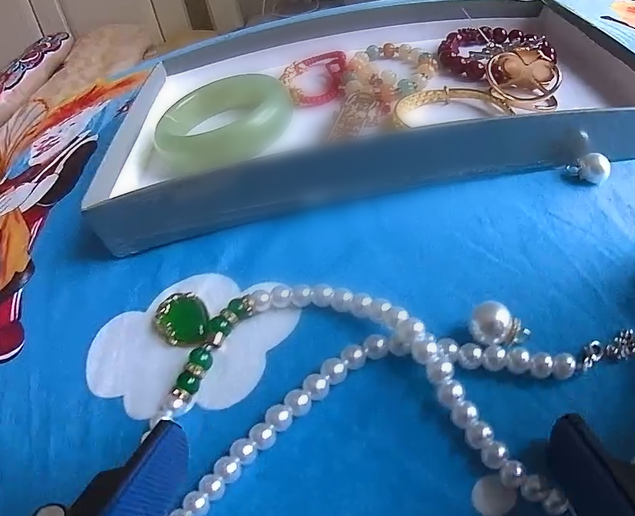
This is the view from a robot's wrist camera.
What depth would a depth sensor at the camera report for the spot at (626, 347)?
114 millimetres

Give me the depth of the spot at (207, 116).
256 millimetres

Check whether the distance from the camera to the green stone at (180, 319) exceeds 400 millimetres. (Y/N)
N

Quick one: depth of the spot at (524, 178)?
174 millimetres

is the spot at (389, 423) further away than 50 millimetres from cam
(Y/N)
Y

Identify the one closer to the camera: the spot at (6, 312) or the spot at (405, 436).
the spot at (405, 436)

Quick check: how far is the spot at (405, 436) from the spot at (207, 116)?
218 millimetres

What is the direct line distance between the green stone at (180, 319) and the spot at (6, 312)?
123 millimetres

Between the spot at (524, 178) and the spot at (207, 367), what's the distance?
149 millimetres

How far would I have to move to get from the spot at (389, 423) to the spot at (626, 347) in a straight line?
82 millimetres

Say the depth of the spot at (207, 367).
142 millimetres

